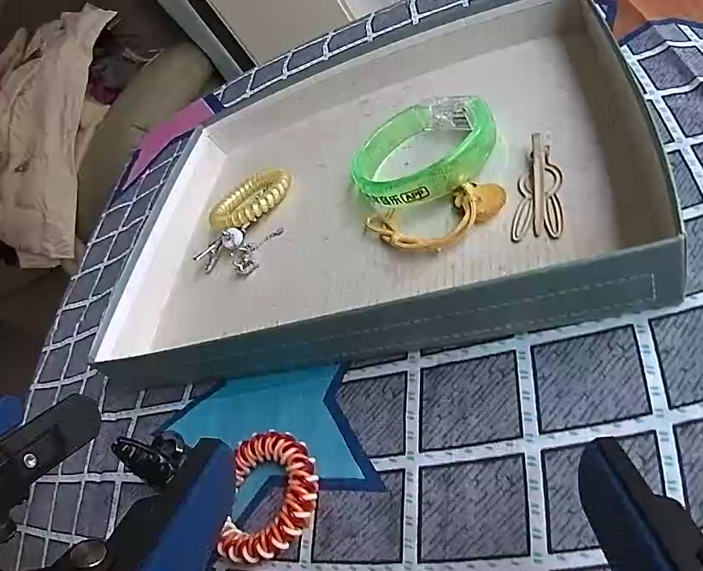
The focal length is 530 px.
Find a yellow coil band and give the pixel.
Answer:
(251,197)

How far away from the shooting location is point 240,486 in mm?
210

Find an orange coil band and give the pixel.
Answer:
(270,508)

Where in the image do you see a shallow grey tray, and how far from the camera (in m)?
[386,315], 0.182 m

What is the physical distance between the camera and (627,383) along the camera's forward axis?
0.493 ft

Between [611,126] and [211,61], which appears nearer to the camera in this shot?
[611,126]

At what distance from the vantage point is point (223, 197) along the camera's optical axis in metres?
0.332

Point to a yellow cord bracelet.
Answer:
(433, 226)

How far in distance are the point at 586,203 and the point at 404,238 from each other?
0.262 ft

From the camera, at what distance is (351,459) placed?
19.1cm

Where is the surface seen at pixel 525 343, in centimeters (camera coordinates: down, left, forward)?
(2.1, -6.2, 18.0)

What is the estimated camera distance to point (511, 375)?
0.576ft

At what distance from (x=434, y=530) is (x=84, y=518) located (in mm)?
215

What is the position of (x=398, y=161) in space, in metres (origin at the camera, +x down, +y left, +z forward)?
(-0.066, -0.024, 0.275)

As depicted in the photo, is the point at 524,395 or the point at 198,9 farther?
the point at 198,9

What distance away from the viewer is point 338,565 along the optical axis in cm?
16.7

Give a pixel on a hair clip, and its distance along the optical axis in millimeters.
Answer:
(537, 200), 208 millimeters

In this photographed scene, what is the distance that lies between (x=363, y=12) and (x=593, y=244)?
107.4 cm

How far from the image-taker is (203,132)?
38.8 cm

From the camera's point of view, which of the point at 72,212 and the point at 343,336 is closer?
the point at 343,336

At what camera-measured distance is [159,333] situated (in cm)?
30.8

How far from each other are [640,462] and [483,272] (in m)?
0.098

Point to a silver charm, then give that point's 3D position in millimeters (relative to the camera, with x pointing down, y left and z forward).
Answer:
(236, 253), at (-19, 66, 299)
